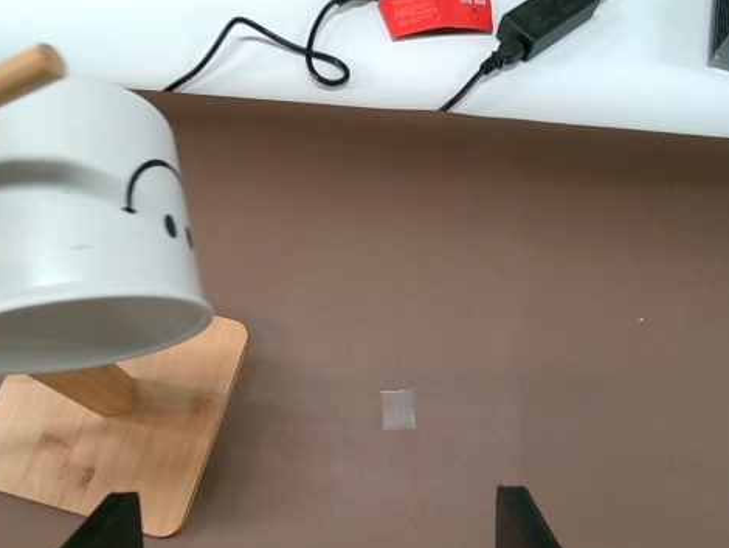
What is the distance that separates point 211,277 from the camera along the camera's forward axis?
49.1cm

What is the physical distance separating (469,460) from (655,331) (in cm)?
19.1

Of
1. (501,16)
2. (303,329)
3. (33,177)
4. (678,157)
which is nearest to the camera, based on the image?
(33,177)

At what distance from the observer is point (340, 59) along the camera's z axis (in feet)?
1.97

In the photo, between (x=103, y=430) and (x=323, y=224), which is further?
(x=323, y=224)

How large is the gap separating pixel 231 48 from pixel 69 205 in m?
0.46

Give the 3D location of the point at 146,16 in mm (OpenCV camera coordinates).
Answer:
(-224, -265, 613)

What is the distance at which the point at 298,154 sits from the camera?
21.46 inches

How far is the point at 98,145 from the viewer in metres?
0.20

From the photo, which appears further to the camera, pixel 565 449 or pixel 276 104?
pixel 276 104

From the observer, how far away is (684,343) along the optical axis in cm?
48.8

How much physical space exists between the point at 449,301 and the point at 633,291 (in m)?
0.16

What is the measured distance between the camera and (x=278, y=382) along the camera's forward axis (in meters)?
0.46

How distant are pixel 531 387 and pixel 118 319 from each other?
32.6 centimetres

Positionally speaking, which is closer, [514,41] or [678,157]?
[678,157]

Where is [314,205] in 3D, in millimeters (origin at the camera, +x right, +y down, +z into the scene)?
(-44, -59, 524)

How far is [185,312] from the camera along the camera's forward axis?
9.00 inches

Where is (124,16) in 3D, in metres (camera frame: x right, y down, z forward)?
(-0.246, -0.264, 0.611)

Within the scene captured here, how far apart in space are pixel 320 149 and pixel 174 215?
343mm

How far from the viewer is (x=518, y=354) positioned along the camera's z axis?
47.8 centimetres

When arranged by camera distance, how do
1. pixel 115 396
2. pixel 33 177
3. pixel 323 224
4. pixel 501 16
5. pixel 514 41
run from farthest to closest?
pixel 501 16
pixel 514 41
pixel 323 224
pixel 115 396
pixel 33 177

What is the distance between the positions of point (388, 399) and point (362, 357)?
1.51 inches

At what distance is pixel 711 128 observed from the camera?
0.59 m
